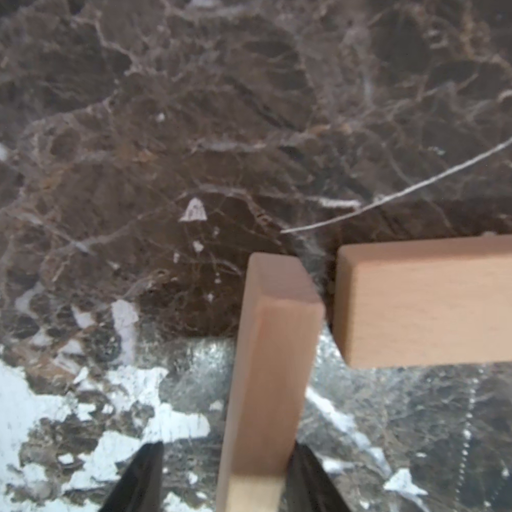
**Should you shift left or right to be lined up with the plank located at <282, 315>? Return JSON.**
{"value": "right"}

